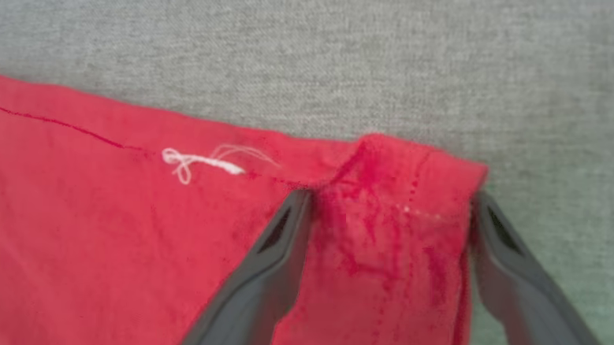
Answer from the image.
**Question:** I need to know which of the point at (283, 113) and the point at (520, 185) is farther from the camera. Tell me briefly.
**Answer:** I think the point at (283, 113).

**Question:** For this image, determine the depth of the point at (337, 115). Report lengths in mm. Tell me briefly.
**Answer:** Around 109 mm.

**Question:** What's the camera's distance to the point at (582, 28), in mm? Tell me briefly.
**Answer:** Its depth is about 89 mm.

**Question:** Does the point at (602, 332) or the point at (150, 271) sit farther from the camera? Tell me briefly.
**Answer:** Looks like the point at (150, 271).

**Question:** Along the viewing direction, how far away is the point at (595, 216), in mm? Tell me briefly.
**Answer:** 81 mm, roughly.

